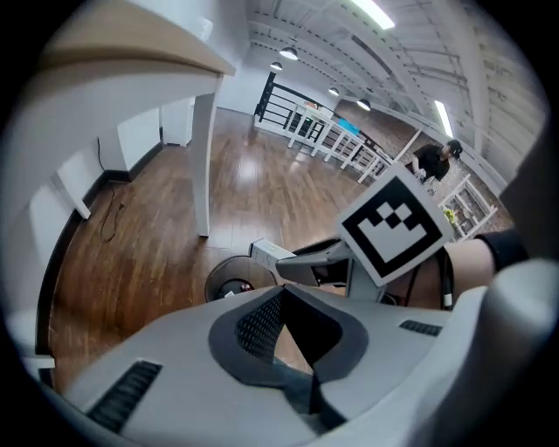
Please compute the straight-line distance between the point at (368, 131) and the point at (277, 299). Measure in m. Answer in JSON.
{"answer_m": 6.350}
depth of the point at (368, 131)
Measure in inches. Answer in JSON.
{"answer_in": 157.4}
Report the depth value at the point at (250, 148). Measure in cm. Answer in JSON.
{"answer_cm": 161.4}
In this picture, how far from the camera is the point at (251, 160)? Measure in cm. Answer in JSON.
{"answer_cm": 142.8}
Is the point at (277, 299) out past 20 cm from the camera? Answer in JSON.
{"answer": false}
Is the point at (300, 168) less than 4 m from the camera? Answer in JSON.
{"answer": true}
